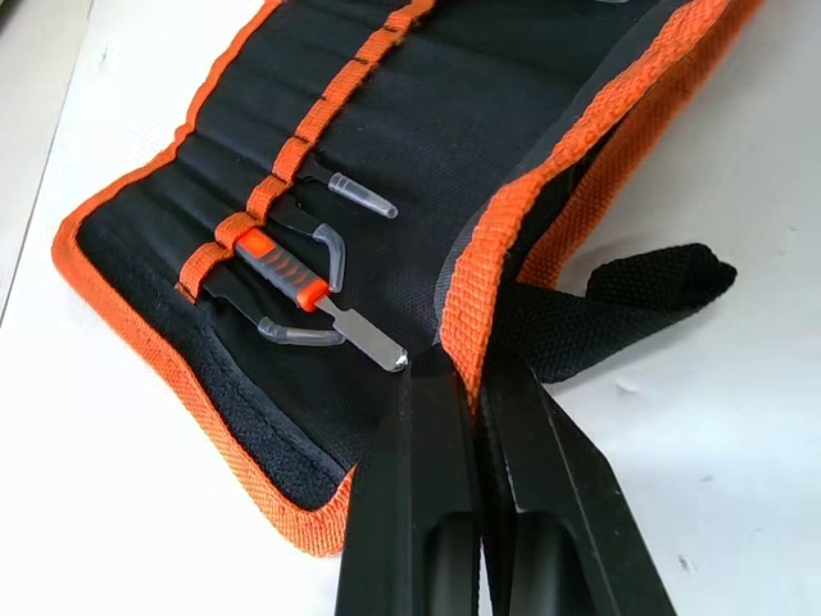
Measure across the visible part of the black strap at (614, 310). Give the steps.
True span ≈ 1.9 cm
Endpoints: (604, 264), (623, 348)
Span in pixels = √((623 - 604)² + (348 - 264)²) = 86 px
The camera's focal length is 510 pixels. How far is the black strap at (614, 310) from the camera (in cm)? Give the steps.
Distance = focal length · true span / span in pixels = 510 · 1.9 / 86 = 11.3 cm
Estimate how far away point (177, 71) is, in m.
0.23
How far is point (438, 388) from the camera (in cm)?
7.5
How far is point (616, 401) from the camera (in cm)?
10.6
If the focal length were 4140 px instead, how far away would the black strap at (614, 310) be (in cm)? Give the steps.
Distance = focal length · true span / span in pixels = 4140 · 1.9 / 86 = 91.5 cm
